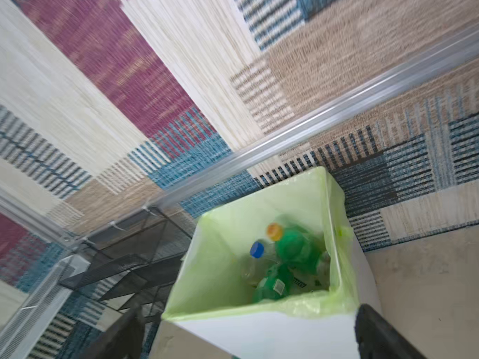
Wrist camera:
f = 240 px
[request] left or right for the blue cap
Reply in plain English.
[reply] I'm going with right.
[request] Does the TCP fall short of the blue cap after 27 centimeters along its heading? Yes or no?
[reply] Yes
